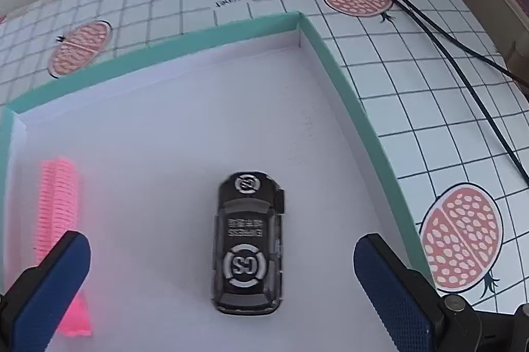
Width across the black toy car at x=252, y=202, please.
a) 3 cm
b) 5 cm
a)

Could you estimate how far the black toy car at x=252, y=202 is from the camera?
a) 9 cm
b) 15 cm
b)

